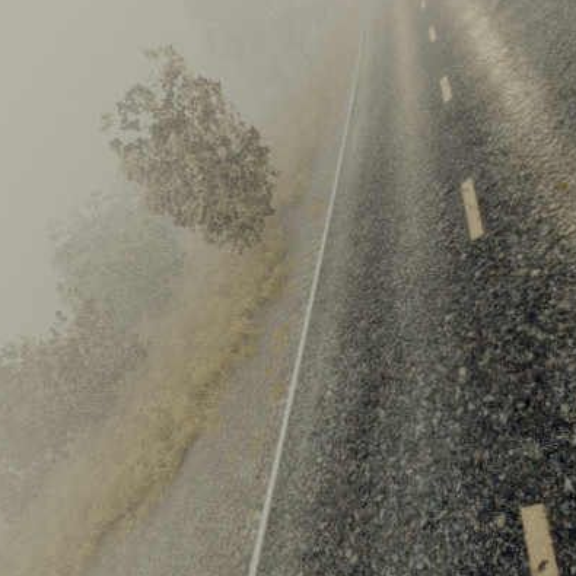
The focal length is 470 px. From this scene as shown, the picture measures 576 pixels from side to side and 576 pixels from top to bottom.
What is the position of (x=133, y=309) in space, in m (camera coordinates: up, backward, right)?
(-1.17, -24.15, -8.19)

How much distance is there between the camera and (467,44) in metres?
11.1

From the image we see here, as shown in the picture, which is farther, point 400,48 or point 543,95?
point 400,48

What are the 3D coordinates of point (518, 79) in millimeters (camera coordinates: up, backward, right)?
(3418, -7960, 3759)

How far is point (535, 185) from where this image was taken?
229 inches

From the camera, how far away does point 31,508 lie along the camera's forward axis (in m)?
17.9

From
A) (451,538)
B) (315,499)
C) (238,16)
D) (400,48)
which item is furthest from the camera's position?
(238,16)

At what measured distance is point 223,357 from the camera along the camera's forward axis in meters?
11.2

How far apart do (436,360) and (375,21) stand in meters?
25.7

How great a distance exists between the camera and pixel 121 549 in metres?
10.1

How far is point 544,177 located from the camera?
5.80 m

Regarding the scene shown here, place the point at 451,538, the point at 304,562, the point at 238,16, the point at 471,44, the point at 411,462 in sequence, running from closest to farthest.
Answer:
the point at 451,538 < the point at 411,462 < the point at 304,562 < the point at 471,44 < the point at 238,16

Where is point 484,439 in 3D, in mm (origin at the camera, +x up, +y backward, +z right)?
(-1327, -4132, 1704)

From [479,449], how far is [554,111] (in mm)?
4871

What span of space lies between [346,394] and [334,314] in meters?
2.04

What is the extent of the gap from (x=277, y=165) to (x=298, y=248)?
427 inches

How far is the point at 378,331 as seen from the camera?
6.57 m

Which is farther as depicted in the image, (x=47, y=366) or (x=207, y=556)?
(x=47, y=366)

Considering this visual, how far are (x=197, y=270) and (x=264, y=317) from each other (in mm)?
11762

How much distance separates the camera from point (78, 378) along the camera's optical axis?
16689 mm

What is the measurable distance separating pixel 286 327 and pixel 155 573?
16.8ft

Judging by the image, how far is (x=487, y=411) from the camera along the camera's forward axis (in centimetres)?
429
